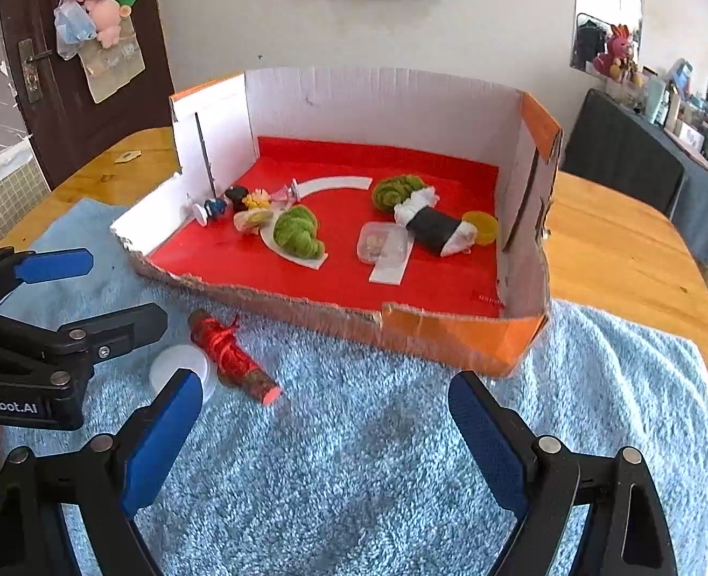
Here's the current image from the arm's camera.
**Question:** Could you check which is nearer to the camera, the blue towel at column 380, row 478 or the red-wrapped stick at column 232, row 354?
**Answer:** The blue towel

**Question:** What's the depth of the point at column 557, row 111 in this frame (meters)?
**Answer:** 0.962 m

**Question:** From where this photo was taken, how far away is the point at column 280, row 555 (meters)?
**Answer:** 0.108 m

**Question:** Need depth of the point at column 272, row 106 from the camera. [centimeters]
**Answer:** 30.5 cm

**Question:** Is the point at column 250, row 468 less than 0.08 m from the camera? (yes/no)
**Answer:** No

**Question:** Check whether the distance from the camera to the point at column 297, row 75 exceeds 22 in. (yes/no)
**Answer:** No

